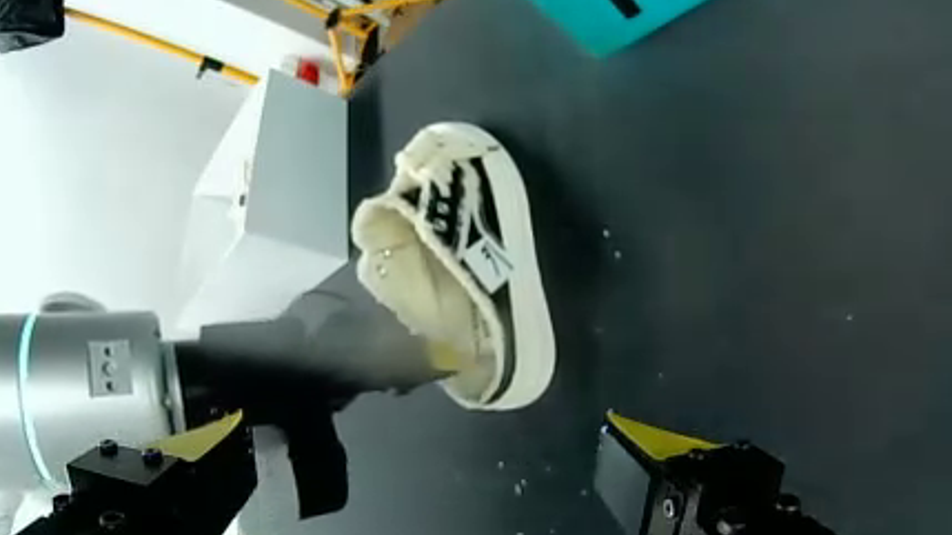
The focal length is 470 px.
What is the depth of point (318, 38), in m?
2.190
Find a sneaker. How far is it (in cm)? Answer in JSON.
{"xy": [442, 238], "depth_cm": 30.6}
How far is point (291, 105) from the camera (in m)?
0.621
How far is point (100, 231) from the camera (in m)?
1.425
